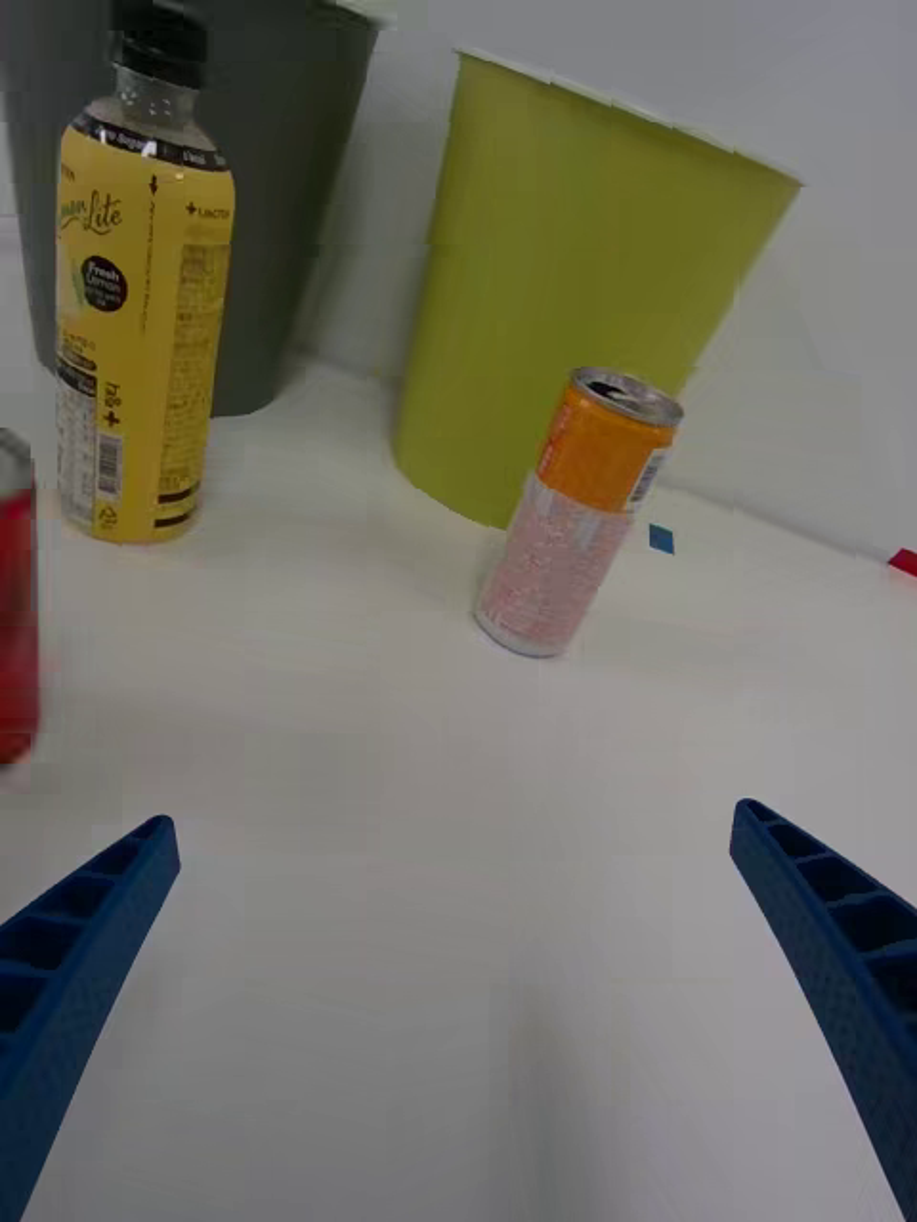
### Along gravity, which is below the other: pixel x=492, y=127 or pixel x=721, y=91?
pixel x=492, y=127

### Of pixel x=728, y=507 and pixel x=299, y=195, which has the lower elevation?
pixel x=728, y=507

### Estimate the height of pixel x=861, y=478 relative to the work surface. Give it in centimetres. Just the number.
6.2

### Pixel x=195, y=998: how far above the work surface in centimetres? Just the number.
0.0

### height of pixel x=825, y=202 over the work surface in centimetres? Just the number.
22.5

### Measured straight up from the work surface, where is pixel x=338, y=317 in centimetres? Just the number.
3.9

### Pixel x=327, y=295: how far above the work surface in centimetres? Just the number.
5.2

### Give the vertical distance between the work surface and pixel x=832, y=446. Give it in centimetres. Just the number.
7.8

